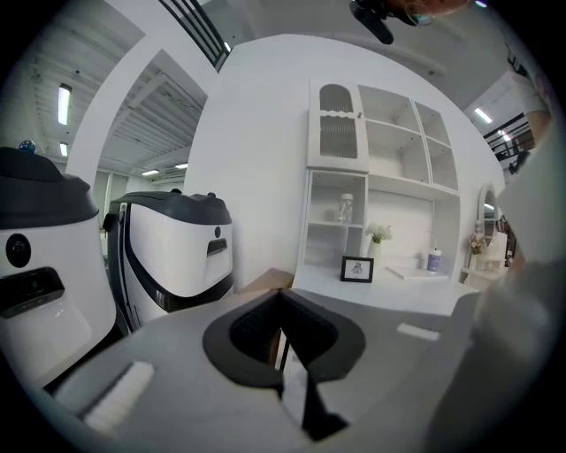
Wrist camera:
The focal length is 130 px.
What depth would a depth sensor at the camera report for point (x=209, y=115)?
=> 104.5 cm
What depth would a depth sensor at the camera report for point (x=239, y=260)?
=> 94.5 cm
What depth would a depth sensor at the camera report for point (x=252, y=172)?
=> 91.3 cm
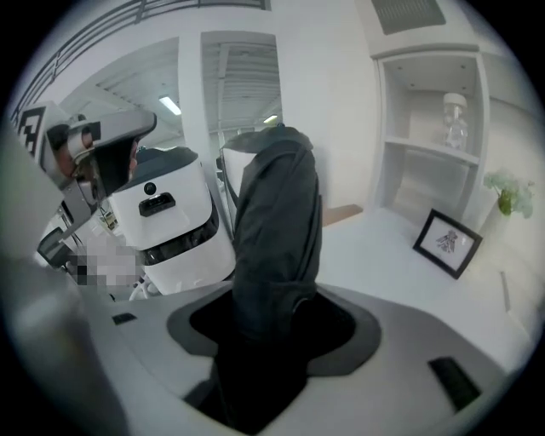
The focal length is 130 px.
What depth would a depth sensor at the camera report for point (x=210, y=231)?
=> 65.8 cm
What depth would a depth sensor at the camera report for point (x=371, y=143)?
=> 47.1 cm
What depth would a depth sensor at the camera report for point (x=361, y=255)?
=> 25.2 cm
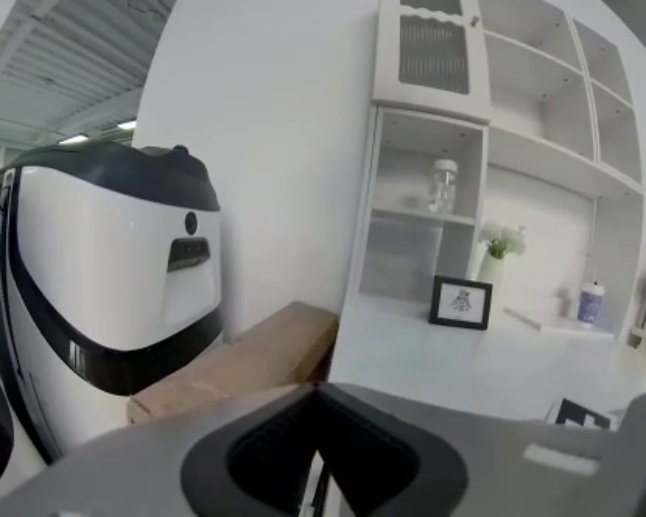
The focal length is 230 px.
What depth would a depth sensor at the camera report for point (x=385, y=105)?
=> 51.0 cm
What depth would a depth sensor at the camera report for point (x=522, y=178)?
=> 69.1 cm
What depth would a depth sensor at the camera report for point (x=315, y=211)?
=> 79.4 cm
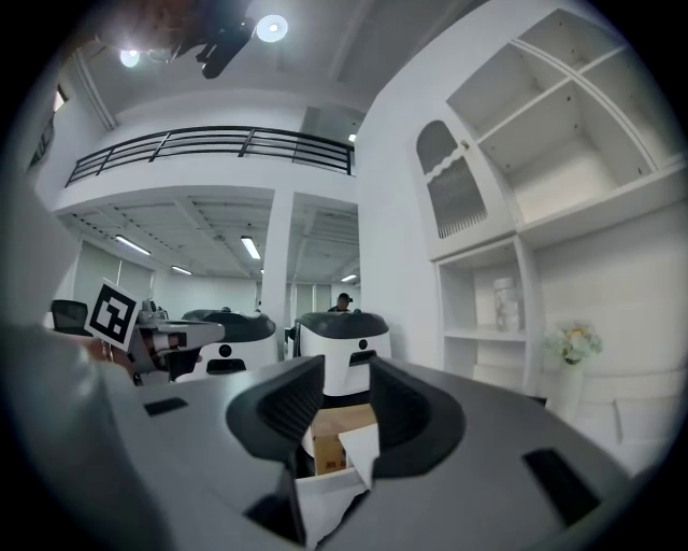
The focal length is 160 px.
What depth would a depth sensor at the camera report for point (x=364, y=387)?
=> 73.6 cm
What depth would a depth sensor at the camera report for point (x=342, y=211)?
=> 208.0 cm
What depth would a depth sensor at the camera report for point (x=253, y=154)?
=> 176.6 cm
